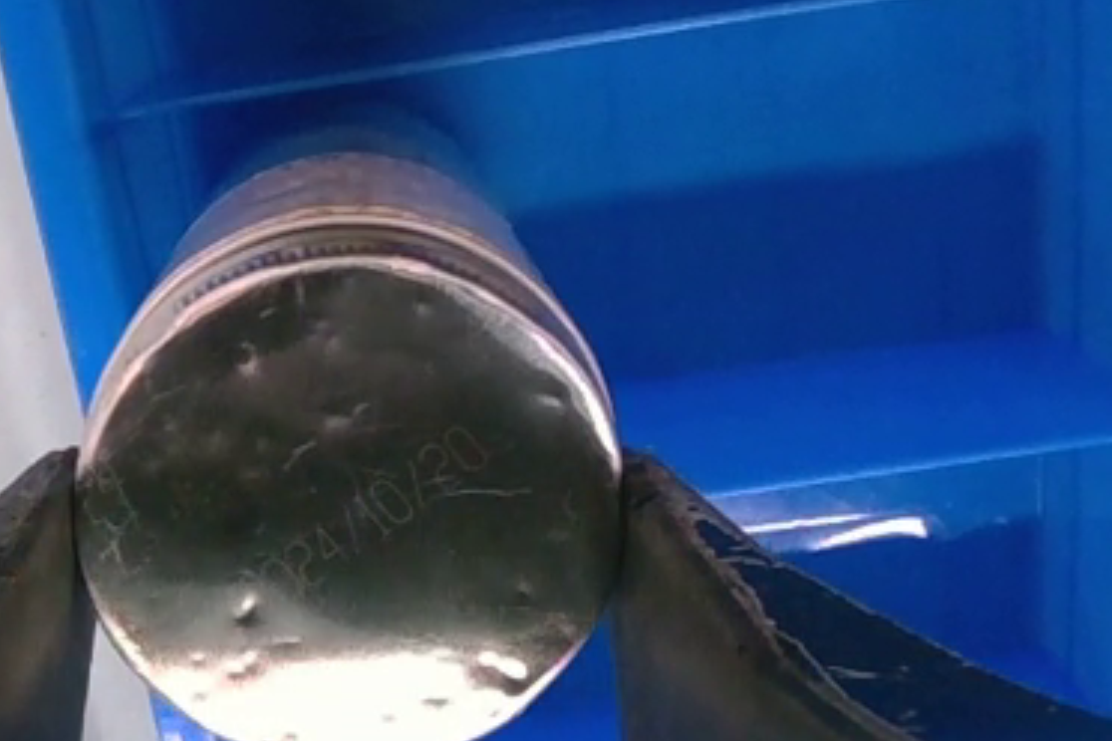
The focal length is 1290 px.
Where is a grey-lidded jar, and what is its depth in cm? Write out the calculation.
Location: (351, 455)
Endpoints: (201, 724), (512, 242)
Span in pixels = √((512 − 201)² + (724 − 242)²) = 574 px
Actual span ≈ 6.1 cm
Depth = focal length × actual span ÷ span in pixels = 1290 × 6.1 ÷ 574 = 13.7 cm
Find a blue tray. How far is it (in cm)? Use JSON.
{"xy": [907, 115], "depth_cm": 26.7}
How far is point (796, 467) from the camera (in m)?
0.23
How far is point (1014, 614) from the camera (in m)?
0.30
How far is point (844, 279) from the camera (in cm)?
27.7
